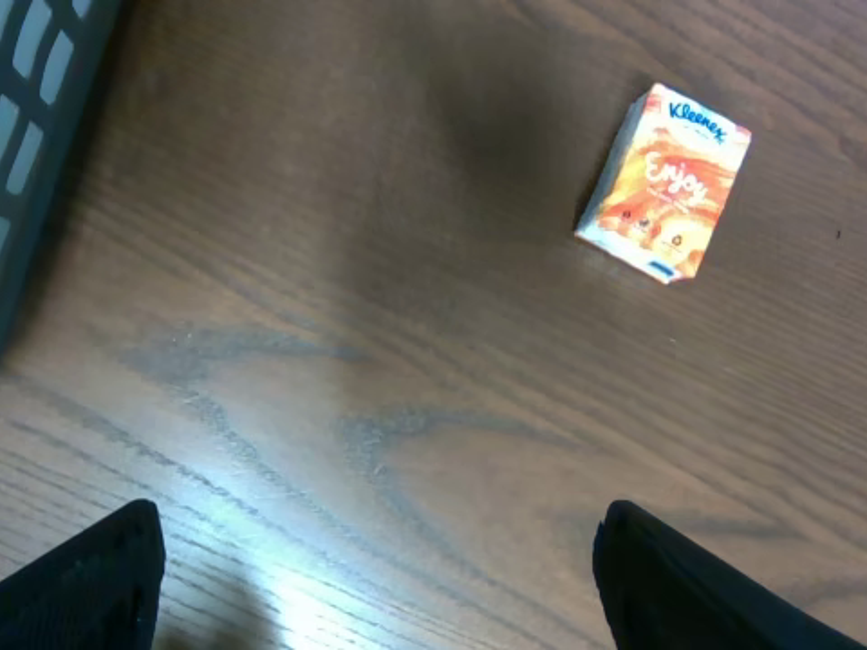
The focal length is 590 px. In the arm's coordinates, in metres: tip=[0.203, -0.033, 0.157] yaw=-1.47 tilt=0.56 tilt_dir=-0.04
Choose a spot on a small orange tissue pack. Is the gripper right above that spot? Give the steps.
Small orange tissue pack: pixel (654, 208)
Going straight down, the gripper lands at: (341, 437)
Gap right in the image ≈ 0.131 m
Gap up in the image ≈ 0.099 m
Image right, in the arm's axes = (cos(yaw), sin(yaw)) = (cos(-1.47), sin(-1.47)) = (0.101, -0.995)
Image up, in the arm's axes = (-sin(yaw), cos(yaw)) = (0.995, 0.101)
Move = gap right × image right + gap up × image up = 0.131 × (0.101, -0.995) + 0.099 × (0.995, 0.101) = (0.112, -0.120) m
Target = tip + move = (0.203, -0.033) + (0.112, -0.120) = (0.315, -0.153) m
Distance to move = √(0.112² + (-0.120)²) = 0.164 m
Lined up (within 0.02 m)? 0.164 ≥ 0.02, so no
